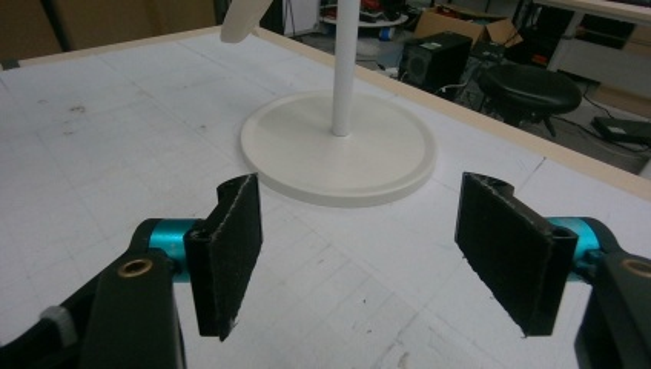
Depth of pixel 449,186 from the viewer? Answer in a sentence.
Pixel 449,186 lies at roughly 31.5 cm from the camera.

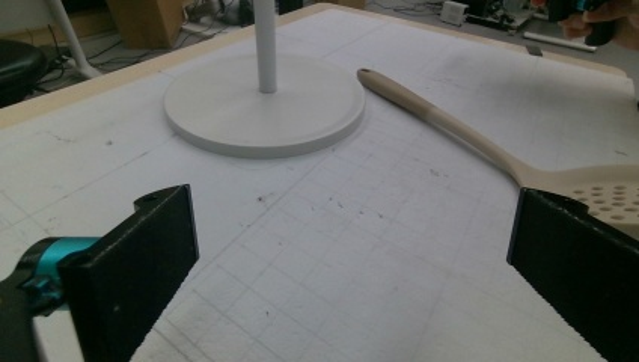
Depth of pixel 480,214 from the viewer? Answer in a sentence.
Pixel 480,214 lies at roughly 24.1 cm from the camera.

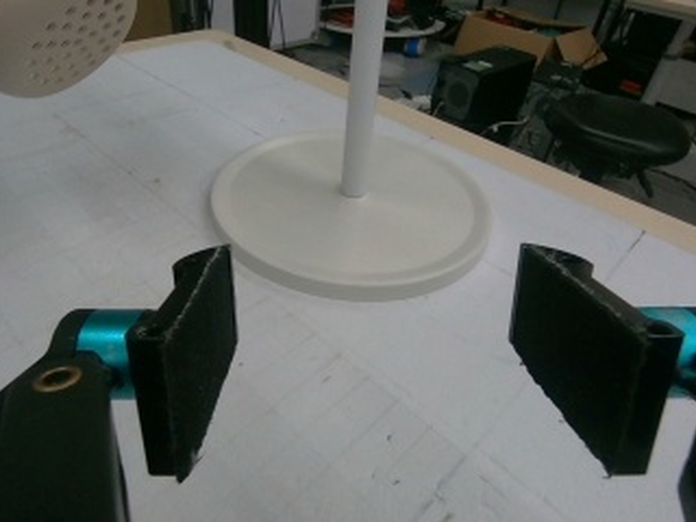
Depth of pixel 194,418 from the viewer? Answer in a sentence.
Pixel 194,418 lies at roughly 7.8 cm from the camera.

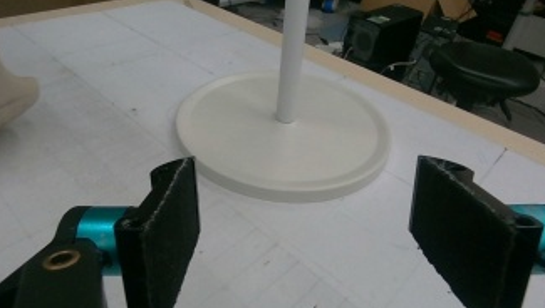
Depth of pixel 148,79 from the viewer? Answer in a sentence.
Pixel 148,79 lies at roughly 42.4 cm from the camera.

